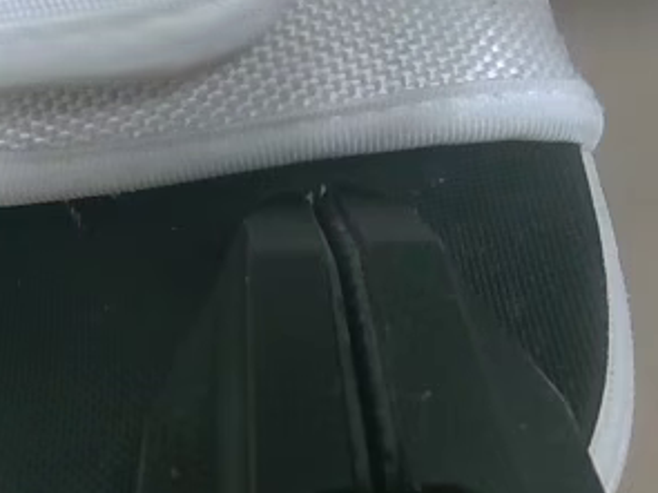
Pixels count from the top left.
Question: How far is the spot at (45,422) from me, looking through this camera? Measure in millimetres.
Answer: About 96 millimetres.

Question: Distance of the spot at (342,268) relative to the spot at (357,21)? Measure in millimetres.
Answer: About 37 millimetres.

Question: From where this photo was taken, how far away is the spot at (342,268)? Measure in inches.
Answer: About 2.8 inches.

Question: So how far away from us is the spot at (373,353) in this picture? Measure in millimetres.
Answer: About 64 millimetres.

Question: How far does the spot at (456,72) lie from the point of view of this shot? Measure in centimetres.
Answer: About 9.7 centimetres.

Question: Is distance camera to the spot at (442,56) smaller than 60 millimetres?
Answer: No.

